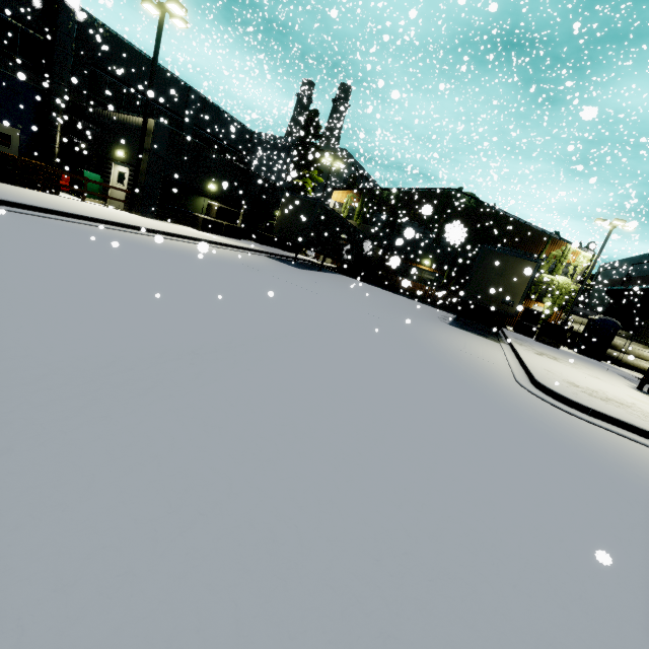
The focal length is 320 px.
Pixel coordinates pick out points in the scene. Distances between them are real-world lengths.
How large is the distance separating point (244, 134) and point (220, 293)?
3077 cm

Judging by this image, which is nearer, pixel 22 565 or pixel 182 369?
pixel 22 565

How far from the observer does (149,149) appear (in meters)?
17.1

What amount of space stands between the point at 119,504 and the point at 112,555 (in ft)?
1.12

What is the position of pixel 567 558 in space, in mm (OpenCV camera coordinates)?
(2139, 2058, 2857)

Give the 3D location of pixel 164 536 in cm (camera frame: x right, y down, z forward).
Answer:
(-96, 128, 195)

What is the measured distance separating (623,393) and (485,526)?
39.1 ft

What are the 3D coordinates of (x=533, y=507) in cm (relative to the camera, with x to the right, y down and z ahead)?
(222, 194, 344)

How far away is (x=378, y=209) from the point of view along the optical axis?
3300 centimetres

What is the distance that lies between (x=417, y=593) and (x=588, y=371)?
15929mm

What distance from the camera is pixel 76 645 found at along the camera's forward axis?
1.40 meters

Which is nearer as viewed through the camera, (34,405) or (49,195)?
(34,405)

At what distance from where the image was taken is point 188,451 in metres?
2.68

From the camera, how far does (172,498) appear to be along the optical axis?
2.21 meters

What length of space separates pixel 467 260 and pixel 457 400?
27020 mm

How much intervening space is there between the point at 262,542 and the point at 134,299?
5043 millimetres

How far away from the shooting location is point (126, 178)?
18469 mm

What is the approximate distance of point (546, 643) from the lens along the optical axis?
206cm

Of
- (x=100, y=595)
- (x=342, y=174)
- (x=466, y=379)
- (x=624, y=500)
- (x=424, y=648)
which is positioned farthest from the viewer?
(x=342, y=174)

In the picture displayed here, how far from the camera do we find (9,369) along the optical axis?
2.96 m

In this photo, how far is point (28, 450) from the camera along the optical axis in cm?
223

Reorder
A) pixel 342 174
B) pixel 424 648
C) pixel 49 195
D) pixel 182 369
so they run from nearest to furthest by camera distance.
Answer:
pixel 424 648, pixel 182 369, pixel 49 195, pixel 342 174

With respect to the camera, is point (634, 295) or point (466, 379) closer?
point (466, 379)
